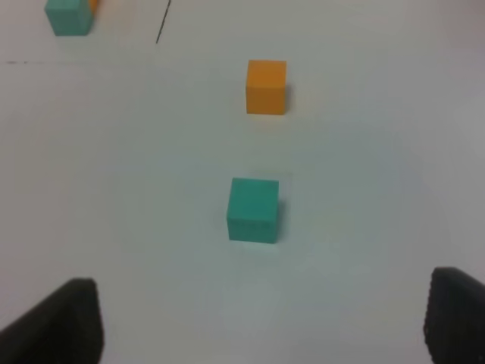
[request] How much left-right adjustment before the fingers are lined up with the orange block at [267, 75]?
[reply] right by 2.3 cm
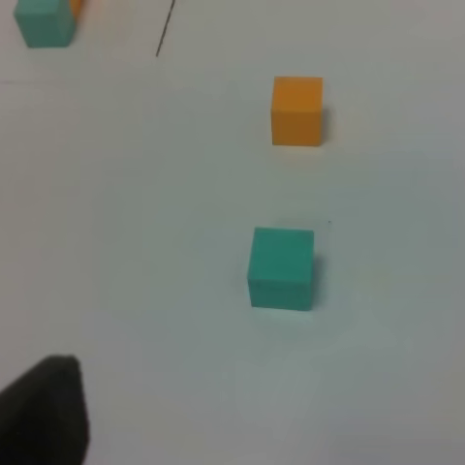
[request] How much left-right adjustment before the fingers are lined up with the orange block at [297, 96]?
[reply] right by 2.3 cm
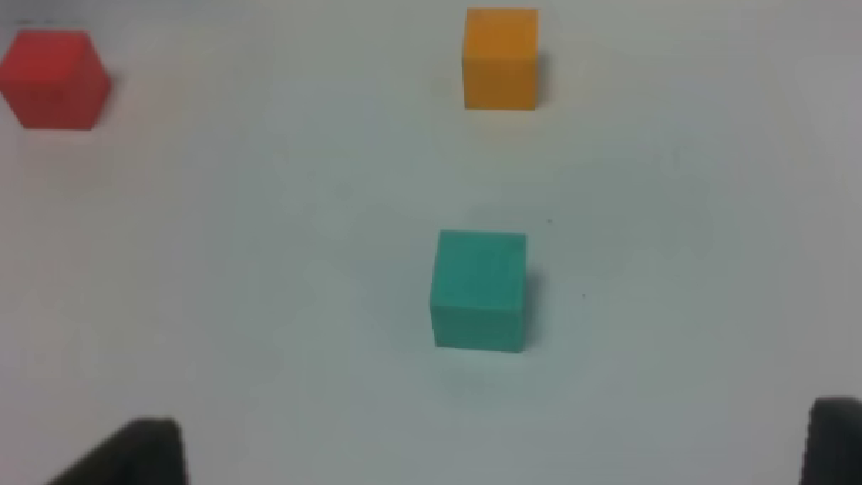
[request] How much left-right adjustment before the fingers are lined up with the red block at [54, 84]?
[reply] left by 21.7 cm
